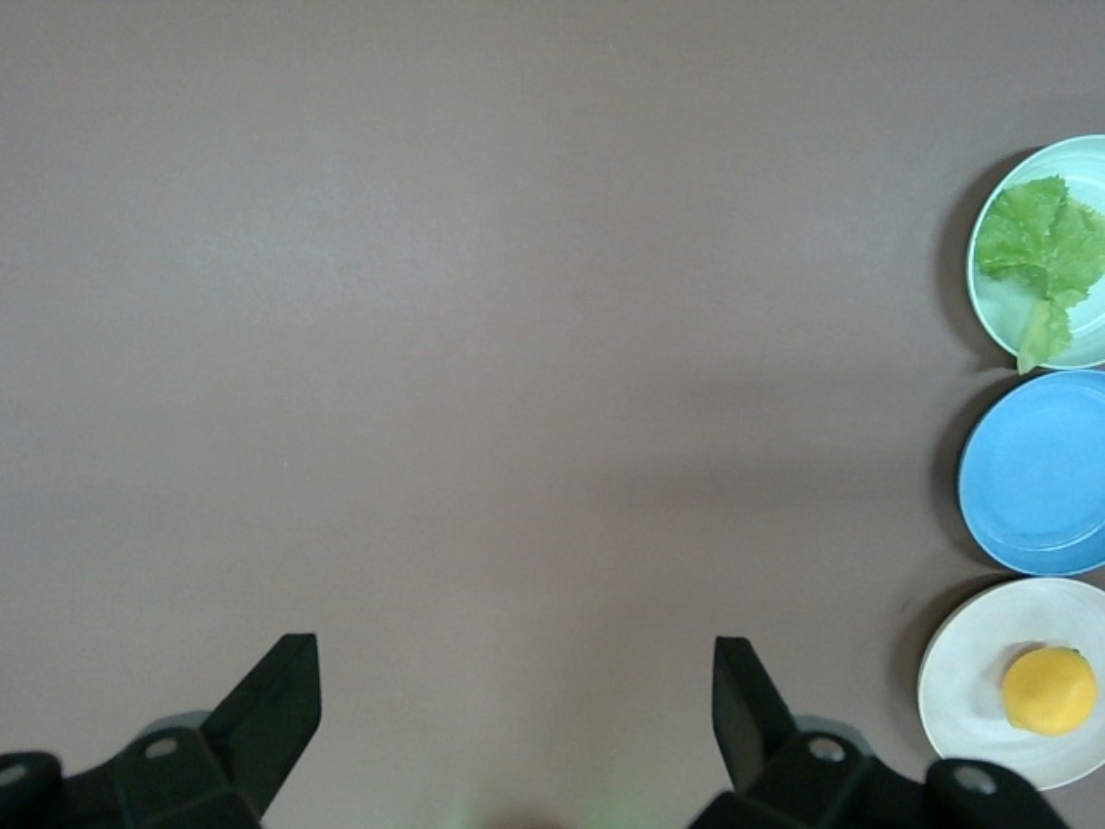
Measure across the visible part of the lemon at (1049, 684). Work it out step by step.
Real span ≈ 8.1 cm
Endpoints: (1049, 646), (1049, 736)
Apparent span = 736 − 646 = 90 px
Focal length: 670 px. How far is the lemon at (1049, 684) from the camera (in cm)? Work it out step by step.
Distance from the camera = focal length × real span ÷ apparent span = 670 × 8.1 ÷ 90 = 60.3 cm
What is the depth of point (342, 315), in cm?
60.4
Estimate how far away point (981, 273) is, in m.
0.59
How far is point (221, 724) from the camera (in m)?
0.12
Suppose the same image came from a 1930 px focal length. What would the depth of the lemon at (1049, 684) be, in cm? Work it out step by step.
Distance from the camera = focal length × real span ÷ apparent span = 1930 × 8.1 ÷ 90 = 173.7 cm
